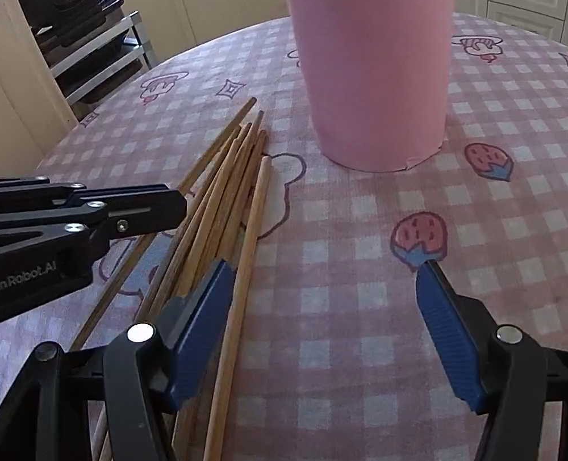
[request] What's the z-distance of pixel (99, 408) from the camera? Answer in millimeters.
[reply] 130 millimeters
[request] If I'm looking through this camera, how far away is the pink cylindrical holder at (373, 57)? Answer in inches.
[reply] 4.9 inches
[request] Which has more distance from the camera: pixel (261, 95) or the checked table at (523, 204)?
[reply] pixel (261, 95)
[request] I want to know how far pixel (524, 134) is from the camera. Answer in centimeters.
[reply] 16.9 centimeters
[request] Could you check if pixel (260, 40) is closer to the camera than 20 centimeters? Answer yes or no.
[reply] no
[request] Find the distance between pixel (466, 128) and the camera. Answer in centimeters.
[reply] 18.2 centimeters
